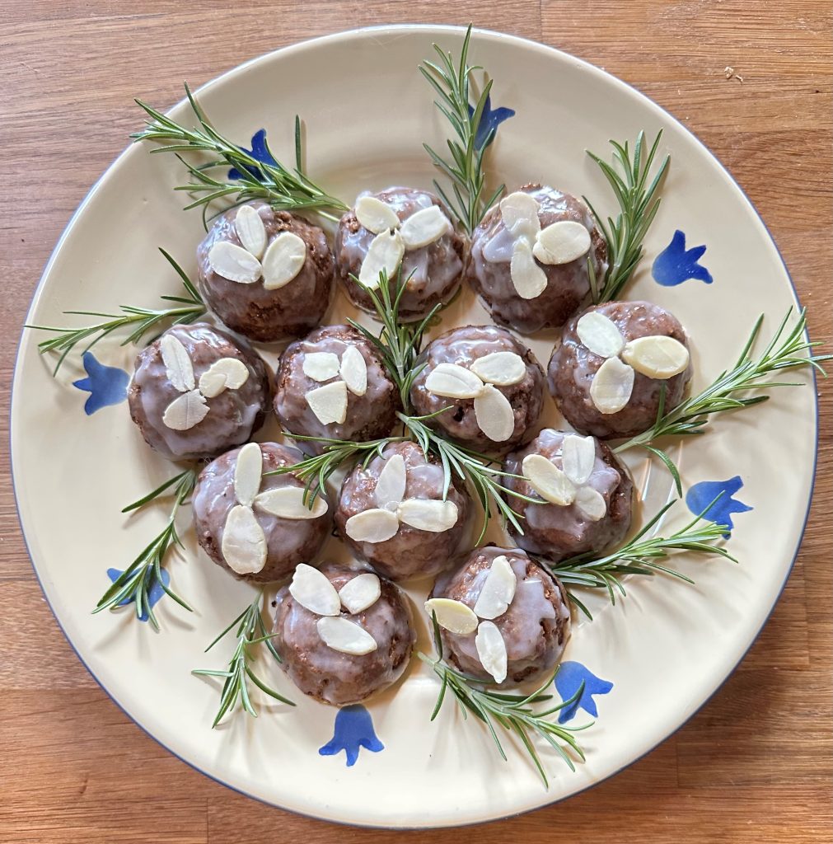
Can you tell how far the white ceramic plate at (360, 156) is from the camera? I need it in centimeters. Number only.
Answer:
38.9
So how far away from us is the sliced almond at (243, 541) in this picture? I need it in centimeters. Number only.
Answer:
36.5
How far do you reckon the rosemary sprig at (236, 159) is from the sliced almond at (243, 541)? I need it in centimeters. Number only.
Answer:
12.7
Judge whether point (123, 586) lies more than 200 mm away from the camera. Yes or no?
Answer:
Yes.
